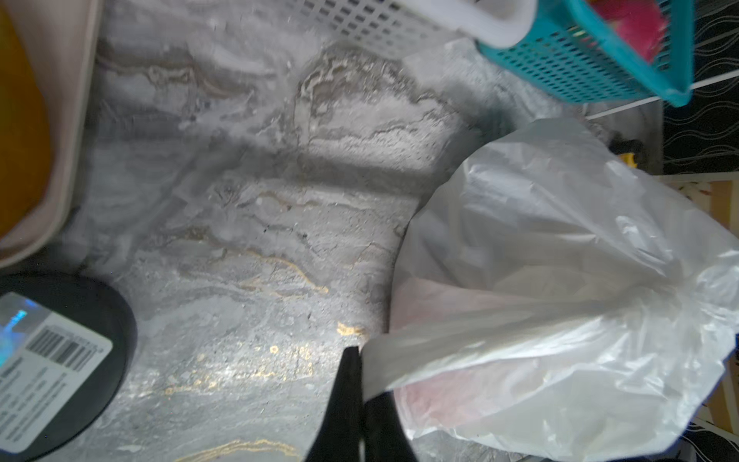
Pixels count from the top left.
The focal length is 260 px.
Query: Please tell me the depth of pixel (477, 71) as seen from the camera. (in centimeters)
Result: 28.8
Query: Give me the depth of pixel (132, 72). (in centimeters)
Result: 15.5
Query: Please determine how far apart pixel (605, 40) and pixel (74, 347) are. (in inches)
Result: 15.4
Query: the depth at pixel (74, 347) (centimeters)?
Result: 12.7
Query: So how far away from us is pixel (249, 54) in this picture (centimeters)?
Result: 18.4
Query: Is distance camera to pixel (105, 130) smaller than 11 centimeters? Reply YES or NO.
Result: NO.
